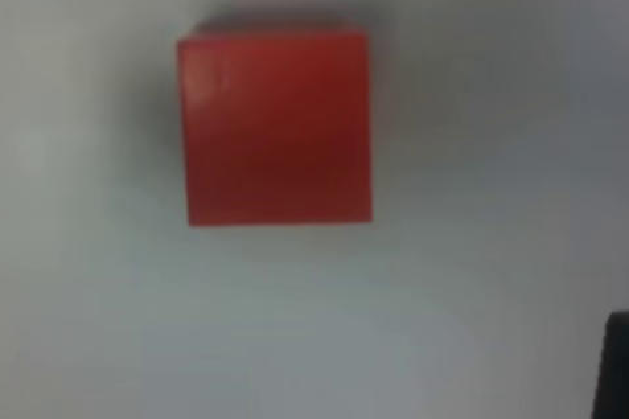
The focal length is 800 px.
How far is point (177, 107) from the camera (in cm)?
22.2
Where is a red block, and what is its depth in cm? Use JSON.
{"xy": [274, 102], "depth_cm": 17.7}
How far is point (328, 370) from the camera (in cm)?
22.5
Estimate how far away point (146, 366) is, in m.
0.231
